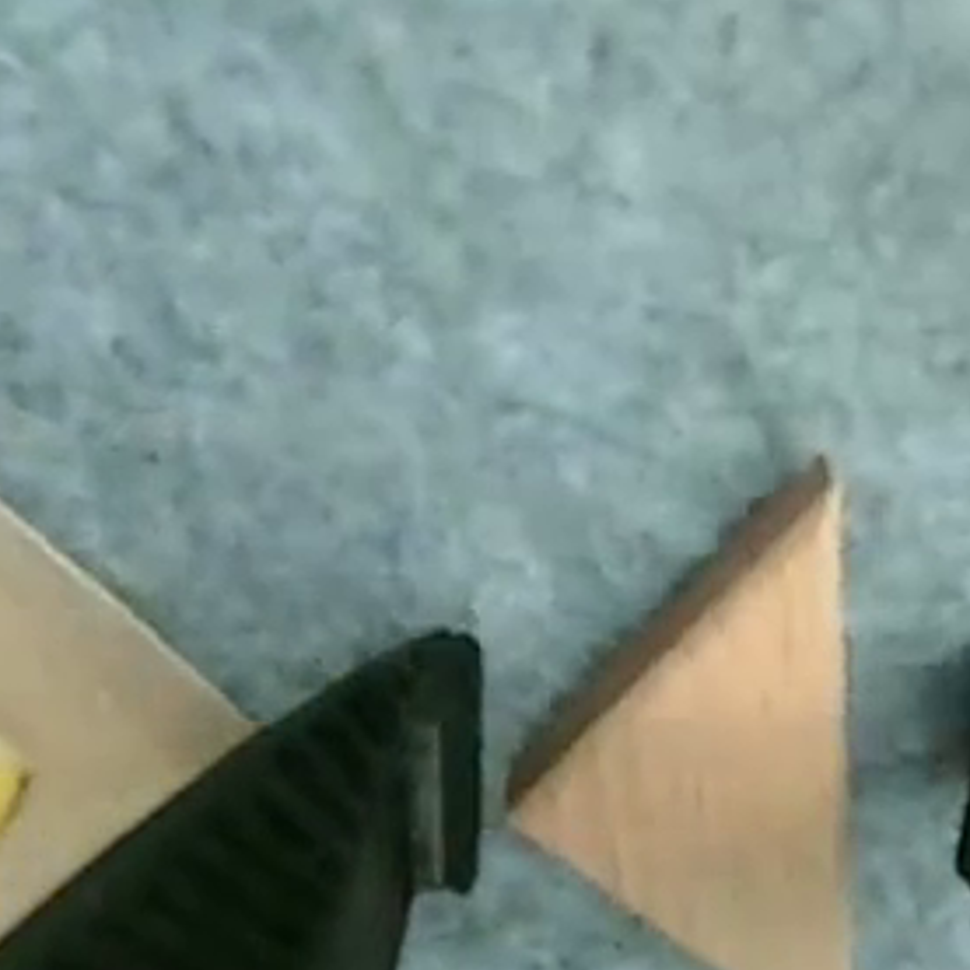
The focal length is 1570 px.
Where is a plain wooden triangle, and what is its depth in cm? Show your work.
Pixel: (733, 754)
Opposite edges: (515, 766), (847, 759)
Apparent size = sqrt((847 - 515)^2 + (766 - 759)^2) = 332 px
Real size ≈ 2.4 cm
Distance = focal length * real size / apparent size = 1570 * 2.4 / 332 = 11.3 cm
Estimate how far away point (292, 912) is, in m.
0.092
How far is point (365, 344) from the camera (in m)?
0.108
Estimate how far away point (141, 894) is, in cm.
9.1
